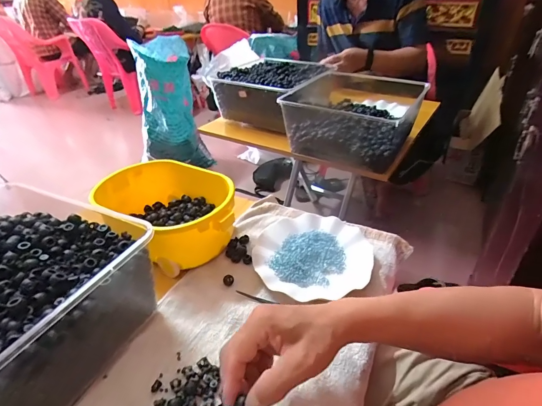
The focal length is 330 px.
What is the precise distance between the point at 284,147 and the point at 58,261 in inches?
30.50

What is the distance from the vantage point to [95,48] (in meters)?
2.448

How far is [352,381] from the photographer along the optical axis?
378mm

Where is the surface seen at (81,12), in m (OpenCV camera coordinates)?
(-1.282, -1.291, 2.308)

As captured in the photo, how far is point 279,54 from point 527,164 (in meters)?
1.541

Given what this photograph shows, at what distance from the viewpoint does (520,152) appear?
0.741m

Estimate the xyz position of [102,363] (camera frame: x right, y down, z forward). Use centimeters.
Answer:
(-20.2, 19.3, 41.3)

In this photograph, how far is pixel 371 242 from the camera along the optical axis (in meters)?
0.556

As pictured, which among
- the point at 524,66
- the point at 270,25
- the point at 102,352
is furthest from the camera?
the point at 270,25

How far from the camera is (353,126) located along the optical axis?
816 mm

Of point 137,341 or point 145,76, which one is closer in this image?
point 137,341

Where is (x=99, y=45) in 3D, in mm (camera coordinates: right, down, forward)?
(-1201, -1108, 2384)

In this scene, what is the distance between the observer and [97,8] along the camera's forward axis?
7.526 feet

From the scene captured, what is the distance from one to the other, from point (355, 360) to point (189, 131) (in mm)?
1525

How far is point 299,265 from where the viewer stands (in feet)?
1.685

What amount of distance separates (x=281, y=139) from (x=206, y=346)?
2.471 feet

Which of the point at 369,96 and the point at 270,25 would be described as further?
the point at 270,25

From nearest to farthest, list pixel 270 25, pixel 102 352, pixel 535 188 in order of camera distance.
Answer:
pixel 102 352
pixel 535 188
pixel 270 25

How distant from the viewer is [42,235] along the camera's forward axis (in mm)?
415

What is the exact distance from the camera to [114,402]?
38.4 cm

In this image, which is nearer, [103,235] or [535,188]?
[103,235]

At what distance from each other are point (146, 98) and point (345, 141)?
1.258 m

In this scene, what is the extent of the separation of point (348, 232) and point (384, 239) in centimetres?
6.4
